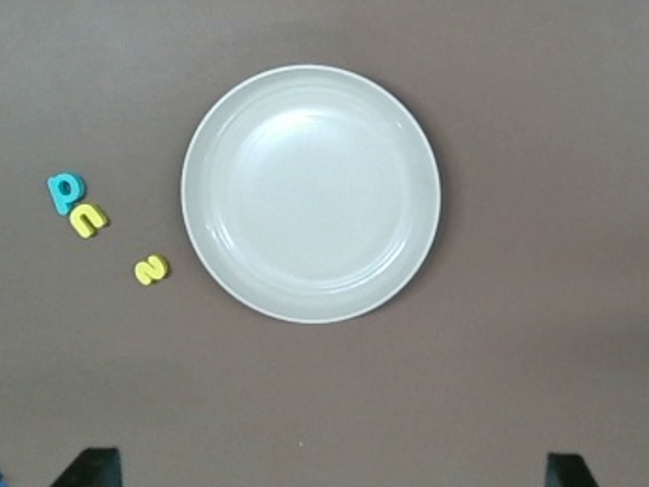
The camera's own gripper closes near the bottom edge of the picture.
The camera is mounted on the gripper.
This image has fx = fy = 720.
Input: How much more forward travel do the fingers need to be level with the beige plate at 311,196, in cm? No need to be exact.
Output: Approx. 41 centimeters.
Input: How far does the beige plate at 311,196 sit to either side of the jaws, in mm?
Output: 45 millimeters left.
